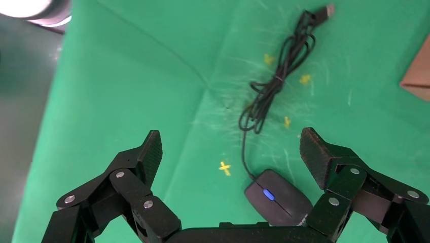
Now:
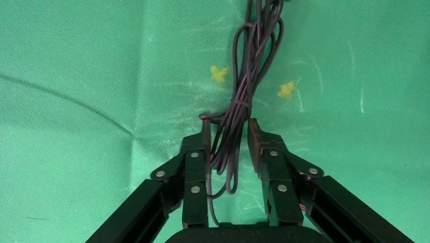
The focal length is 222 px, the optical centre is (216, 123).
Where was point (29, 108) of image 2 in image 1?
[151, 54]
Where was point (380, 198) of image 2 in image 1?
hidden
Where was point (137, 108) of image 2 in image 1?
[214, 69]
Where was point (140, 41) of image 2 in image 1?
[228, 29]
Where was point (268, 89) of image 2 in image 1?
[294, 76]
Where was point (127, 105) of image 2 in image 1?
[209, 66]
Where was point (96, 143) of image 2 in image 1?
[183, 86]
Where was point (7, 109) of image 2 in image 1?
[139, 52]
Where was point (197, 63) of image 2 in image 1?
[257, 50]
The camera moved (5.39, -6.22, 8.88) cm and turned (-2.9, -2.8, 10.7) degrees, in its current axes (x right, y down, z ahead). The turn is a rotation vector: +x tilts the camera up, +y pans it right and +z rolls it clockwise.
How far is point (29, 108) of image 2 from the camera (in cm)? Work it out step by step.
Match in image 1: (151, 54)
Lens distortion: small
Without the rotation = (151, 54) rotated by (2.9, 2.8, -10.7) degrees = (149, 55)
Parallax in x = 149 − 29 = 120 px
Pixels from centre = 149 − 216 = -67 px
Depth = (focal length × move right − pixels from centre × move ahead) / parallax = (222 × 5.39 − (-67) × 8.88) / 120 = (1196.58 − (-594.96)) / 120 = 1791.54 / 120 = 14.9 cm
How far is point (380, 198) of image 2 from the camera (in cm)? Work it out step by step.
Match in image 1: hidden, so can't triangulate
Depth ≈ 21.9 cm
